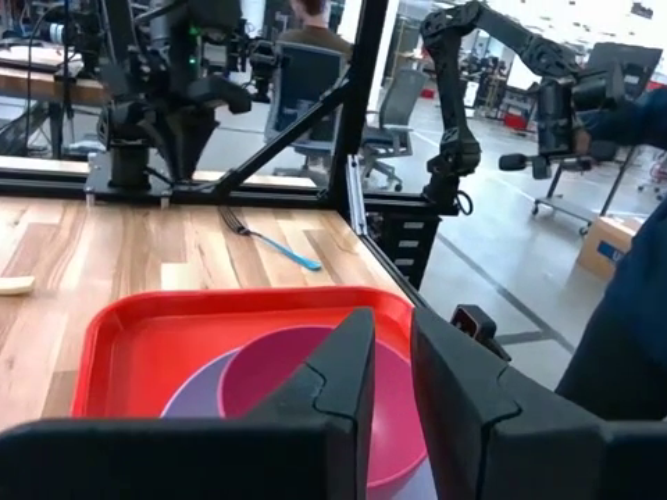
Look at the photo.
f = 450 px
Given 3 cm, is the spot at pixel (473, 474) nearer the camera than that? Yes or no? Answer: No
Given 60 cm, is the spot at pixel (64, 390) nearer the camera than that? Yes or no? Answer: Yes
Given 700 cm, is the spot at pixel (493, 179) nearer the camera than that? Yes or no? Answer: Yes
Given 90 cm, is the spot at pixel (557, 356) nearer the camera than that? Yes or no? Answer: No
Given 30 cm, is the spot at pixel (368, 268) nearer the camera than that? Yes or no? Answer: No
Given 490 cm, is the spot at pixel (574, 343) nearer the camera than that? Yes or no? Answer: Yes
